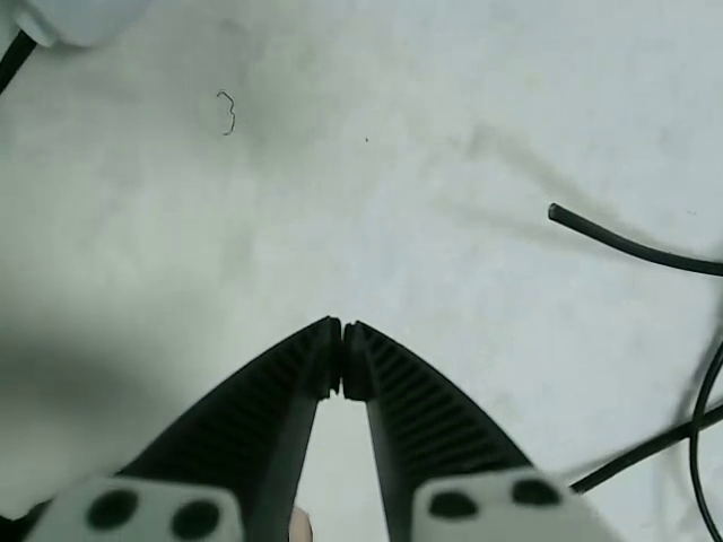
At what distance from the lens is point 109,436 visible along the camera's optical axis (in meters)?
0.211

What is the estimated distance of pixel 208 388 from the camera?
0.206m

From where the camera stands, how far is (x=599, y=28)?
174mm

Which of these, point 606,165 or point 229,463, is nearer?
point 229,463

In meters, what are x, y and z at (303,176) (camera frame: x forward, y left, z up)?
(0.182, 0.018, 0.031)

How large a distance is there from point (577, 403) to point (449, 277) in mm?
79

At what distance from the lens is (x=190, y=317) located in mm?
196

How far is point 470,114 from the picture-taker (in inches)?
7.06

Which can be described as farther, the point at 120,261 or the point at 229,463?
the point at 120,261

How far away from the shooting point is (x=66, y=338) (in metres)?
0.197

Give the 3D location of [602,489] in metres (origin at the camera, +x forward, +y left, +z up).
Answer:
(0.227, -0.109, -0.100)

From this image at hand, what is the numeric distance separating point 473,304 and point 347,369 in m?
0.089

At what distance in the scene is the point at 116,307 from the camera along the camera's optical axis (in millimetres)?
194

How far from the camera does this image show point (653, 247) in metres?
0.195

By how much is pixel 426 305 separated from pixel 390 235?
3.2 cm

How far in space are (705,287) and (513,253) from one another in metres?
0.078

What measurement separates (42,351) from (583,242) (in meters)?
0.210

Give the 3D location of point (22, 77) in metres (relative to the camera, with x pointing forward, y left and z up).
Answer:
(0.170, 0.110, 0.062)

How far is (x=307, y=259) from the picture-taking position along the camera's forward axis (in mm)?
191
